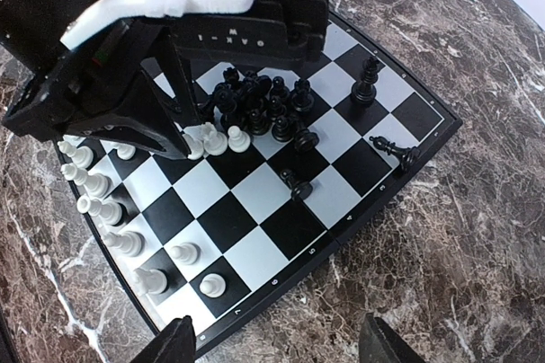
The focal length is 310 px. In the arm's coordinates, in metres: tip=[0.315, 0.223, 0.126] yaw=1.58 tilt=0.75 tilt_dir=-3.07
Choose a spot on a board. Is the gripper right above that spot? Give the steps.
Board: pixel (225, 204)
Where the gripper would land: (287, 302)
Offset right in the picture ~ -0.041 m
Offset up in the picture ~ 0.067 m
Picture right, in the arm's axes = (cos(yaw), sin(yaw)) = (cos(1.58), sin(1.58)) = (-0.009, 1.000)
Picture up, in the arm's axes = (-sin(yaw), cos(yaw)) = (-1.000, -0.009)
Move = offset right * picture right + offset up * picture up = -0.041 * (-0.009, 1.000) + 0.067 * (-1.000, -0.009) = (-0.067, -0.042) m
Goal = tip + move = (0.315, 0.223) + (-0.067, -0.042) = (0.248, 0.181) m
Length of the move = sqrt((-0.067)**2 + (-0.042)**2) = 0.079 m
Lined up (within 0.02 m)? 0.079 >= 0.02, so no
